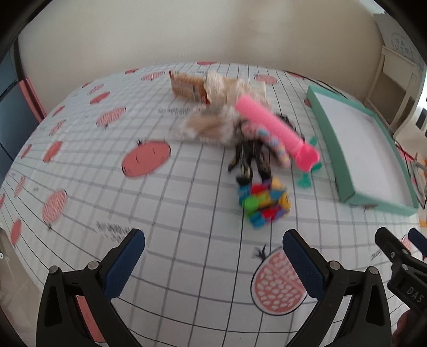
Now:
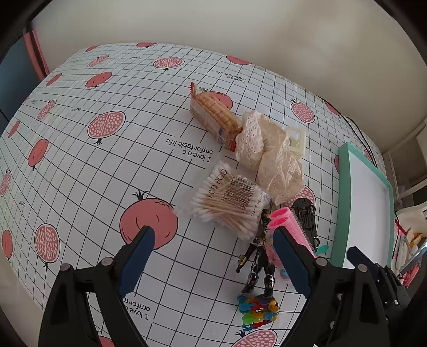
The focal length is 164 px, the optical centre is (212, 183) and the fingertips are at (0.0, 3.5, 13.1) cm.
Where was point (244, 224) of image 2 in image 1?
[222, 128]
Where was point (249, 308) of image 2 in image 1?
[247, 190]
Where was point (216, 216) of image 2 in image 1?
[199, 131]
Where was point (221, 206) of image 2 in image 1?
[201, 121]
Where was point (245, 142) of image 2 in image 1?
[210, 84]
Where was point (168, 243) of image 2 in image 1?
[163, 165]
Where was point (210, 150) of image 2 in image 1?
[192, 107]
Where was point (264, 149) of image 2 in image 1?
[226, 87]
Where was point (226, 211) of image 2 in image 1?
[205, 123]
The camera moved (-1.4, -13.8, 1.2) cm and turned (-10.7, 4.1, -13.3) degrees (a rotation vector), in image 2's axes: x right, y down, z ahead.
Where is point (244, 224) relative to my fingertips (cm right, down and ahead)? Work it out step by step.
Match in image 1: (222, 128)
Lens distortion: small
Corrected for the turn = (222, 128) rotated by (10.7, -4.1, 13.3) degrees = (228, 95)
Shift in y = 95 - 224 = -129 px
Pixels from centre = 95 - 183 = -88 px
Depth = (focal length · move down - pixels from centre · move ahead) / shift = (164 · (-13.8) - (-88) · 1.2) / (-129) = (-2263.2 - (-105.6)) / (-129) = -2157.6 / (-129) = 16.7 cm
Right of the camera = (x - centre x) · depth / focal length = (244 - 212) · 16.7 / 164 = 3.3 cm
Down from the camera = (y - centre y) · depth / focal length = (224 - 183) · 16.7 / 164 = 4.2 cm
From the fingertips = (right, down, depth) - fingertips = (3.3, 4.2, 16.7) - (0.0, 3.5, 13.1) = (3.3, 0.7, 3.6) cm
Would closing now pinch that exact spot? no
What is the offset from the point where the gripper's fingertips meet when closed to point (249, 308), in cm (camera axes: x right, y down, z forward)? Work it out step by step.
Match in image 1: (247, 190)
Lens distortion: too large to triangulate
Depth ≈ 12.6 cm
Right of the camera ≈ 3.6 cm
Down from the camera ≈ 12.4 cm
From the fingertips = (right, down, depth) - fingertips = (3.6, 12.4, 12.6) - (0.0, 3.5, 13.1) = (3.6, 8.9, -0.5) cm
Would closing now pinch that exact spot? no
